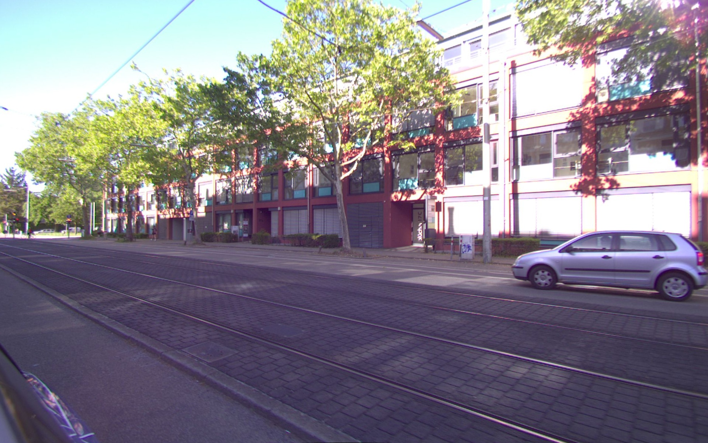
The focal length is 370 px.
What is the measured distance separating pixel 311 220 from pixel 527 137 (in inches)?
634

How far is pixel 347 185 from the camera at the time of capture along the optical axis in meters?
26.5

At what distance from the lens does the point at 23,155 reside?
173 feet

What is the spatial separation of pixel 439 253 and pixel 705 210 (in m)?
10.8

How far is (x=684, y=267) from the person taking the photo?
7.43m

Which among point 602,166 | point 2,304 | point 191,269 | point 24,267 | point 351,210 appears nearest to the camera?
point 2,304

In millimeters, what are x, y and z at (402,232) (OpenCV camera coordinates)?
(3654, 814, 25014)

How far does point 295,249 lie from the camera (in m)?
27.0

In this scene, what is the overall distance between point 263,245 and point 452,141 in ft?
56.5

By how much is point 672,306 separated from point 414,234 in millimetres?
19390

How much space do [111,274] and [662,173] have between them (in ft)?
68.0

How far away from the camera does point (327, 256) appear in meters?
20.2

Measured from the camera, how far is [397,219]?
24.6 m

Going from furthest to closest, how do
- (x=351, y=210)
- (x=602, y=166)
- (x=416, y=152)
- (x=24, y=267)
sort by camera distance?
(x=351, y=210), (x=416, y=152), (x=602, y=166), (x=24, y=267)

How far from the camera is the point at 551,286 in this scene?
8.78 m

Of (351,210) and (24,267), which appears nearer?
(24,267)

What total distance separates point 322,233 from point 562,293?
21132mm

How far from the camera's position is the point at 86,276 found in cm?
1073

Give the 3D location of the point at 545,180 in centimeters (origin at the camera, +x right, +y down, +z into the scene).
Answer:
(961, -187, 1796)

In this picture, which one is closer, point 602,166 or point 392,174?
point 602,166

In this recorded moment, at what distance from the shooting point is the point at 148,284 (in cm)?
913

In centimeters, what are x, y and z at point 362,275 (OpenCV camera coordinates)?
(44, 170, 1167)

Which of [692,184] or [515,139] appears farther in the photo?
[515,139]
